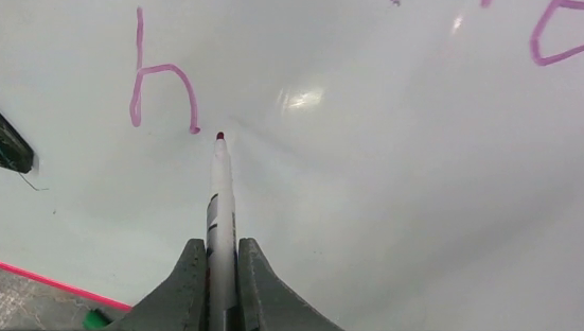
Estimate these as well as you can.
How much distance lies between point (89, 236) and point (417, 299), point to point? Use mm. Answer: Roughly 183 millimetres in a straight line.
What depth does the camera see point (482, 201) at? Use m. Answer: I'd estimate 0.210 metres.
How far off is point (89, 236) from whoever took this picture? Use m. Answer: 0.247 metres, roughly.
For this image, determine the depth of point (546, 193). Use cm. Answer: Roughly 20.5 centimetres from the viewpoint.
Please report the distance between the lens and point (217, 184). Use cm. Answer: The depth is 16.3 centimetres.
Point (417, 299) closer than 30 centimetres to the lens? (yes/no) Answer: yes
